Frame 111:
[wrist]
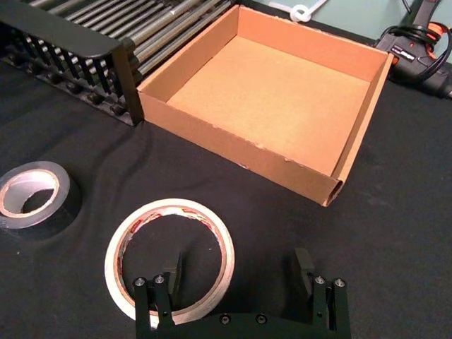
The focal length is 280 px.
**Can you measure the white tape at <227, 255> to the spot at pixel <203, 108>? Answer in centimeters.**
16.4 centimeters

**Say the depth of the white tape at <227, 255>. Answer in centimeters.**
20.5 centimeters

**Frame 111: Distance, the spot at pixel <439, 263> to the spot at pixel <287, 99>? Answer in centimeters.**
20.6 centimeters

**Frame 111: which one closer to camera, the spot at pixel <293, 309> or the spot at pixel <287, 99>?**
The spot at pixel <293, 309>

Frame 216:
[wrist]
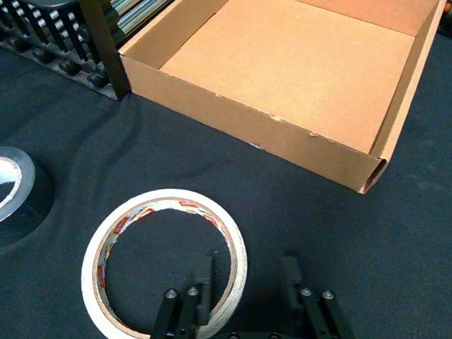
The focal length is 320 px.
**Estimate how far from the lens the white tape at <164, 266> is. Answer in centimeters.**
18.5 centimeters

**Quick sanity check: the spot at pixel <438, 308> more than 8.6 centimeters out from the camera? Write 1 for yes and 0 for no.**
1

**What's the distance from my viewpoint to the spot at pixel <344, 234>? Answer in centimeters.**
19.2 centimeters

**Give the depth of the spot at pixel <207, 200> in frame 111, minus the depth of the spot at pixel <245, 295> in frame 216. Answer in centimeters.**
6.2 centimeters

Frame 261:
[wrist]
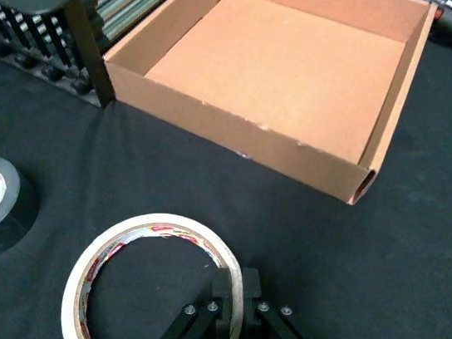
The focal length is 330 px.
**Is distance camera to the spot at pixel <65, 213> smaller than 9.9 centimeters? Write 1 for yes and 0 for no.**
0

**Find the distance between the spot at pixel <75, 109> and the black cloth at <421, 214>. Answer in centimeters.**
26.3 centimeters

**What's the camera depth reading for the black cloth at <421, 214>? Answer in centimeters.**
21.0 centimeters

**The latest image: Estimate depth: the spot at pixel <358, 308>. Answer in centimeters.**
17.7 centimeters

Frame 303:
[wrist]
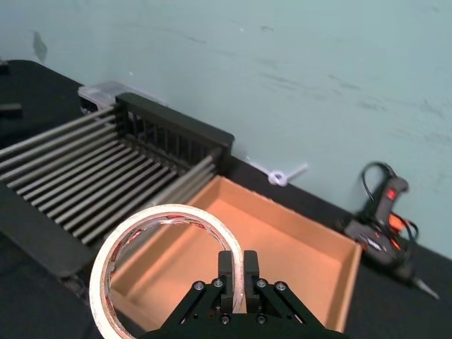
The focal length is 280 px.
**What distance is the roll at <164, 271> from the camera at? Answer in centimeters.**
31.0 centimeters

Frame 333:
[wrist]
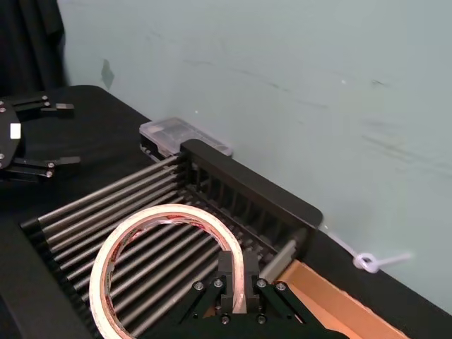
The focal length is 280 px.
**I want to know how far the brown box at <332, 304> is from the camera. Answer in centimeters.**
30.1 centimeters

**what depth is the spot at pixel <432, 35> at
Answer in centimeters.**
24.7 centimeters

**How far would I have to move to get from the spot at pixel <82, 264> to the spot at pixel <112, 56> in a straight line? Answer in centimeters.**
54.6 centimeters

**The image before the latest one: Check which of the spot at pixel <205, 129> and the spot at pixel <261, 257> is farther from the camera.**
The spot at pixel <205, 129>

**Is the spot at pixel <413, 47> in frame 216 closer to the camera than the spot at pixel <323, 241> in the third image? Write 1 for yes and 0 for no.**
0

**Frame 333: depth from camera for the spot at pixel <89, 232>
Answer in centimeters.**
33.1 centimeters

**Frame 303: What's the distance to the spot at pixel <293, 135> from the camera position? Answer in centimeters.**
41.8 centimeters

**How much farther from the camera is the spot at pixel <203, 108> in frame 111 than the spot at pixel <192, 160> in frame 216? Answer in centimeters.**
7.4 centimeters

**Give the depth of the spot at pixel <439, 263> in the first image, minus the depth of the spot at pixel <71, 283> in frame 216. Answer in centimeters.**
3.2 centimeters

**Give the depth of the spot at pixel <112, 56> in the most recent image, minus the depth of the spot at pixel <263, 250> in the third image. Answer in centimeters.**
48.1 centimeters

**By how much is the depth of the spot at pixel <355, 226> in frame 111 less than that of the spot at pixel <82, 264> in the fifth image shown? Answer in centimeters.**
8.6 centimeters

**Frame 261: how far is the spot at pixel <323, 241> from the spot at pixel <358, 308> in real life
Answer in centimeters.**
4.1 centimeters

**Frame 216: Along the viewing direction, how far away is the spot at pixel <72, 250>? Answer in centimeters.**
19.2 centimeters

